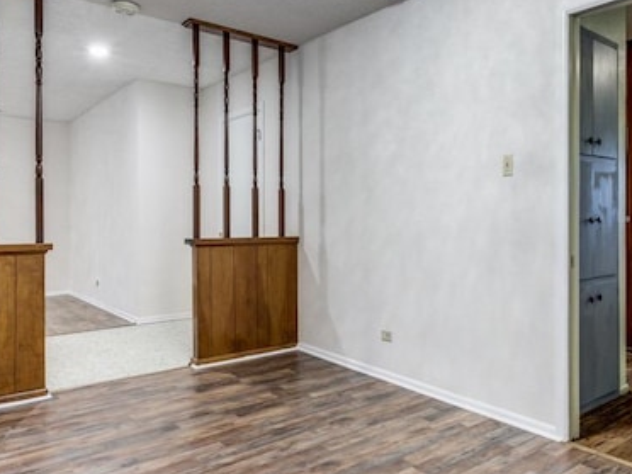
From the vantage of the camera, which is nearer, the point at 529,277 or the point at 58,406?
the point at 529,277

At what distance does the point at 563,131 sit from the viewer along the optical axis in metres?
2.62

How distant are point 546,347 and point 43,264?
3.14 m

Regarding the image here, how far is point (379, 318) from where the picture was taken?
3948mm

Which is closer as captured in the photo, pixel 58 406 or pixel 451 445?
pixel 451 445

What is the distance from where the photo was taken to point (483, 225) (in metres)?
3.09

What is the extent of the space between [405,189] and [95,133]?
5494mm

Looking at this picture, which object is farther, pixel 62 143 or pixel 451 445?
pixel 62 143

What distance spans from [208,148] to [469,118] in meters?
4.35

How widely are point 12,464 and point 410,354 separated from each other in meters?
2.20

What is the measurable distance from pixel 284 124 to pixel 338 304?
5.82 ft

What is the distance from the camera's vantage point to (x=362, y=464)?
254cm

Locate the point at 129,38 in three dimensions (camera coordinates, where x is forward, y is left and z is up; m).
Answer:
(4.88, 1.54, 1.69)

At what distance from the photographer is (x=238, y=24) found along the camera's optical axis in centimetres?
435

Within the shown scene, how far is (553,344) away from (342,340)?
6.39 feet

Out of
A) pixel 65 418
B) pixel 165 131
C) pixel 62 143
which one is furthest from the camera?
pixel 62 143

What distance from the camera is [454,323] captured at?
330 centimetres

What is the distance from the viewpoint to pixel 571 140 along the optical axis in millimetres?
2626

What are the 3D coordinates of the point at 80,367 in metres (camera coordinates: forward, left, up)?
(4.53, 1.75, -0.99)

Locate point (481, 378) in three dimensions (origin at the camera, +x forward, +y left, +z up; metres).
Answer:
(3.11, -0.98, -0.83)

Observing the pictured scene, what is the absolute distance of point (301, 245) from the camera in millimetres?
4848

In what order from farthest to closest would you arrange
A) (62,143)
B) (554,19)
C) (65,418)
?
(62,143), (65,418), (554,19)

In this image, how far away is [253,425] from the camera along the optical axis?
310 cm
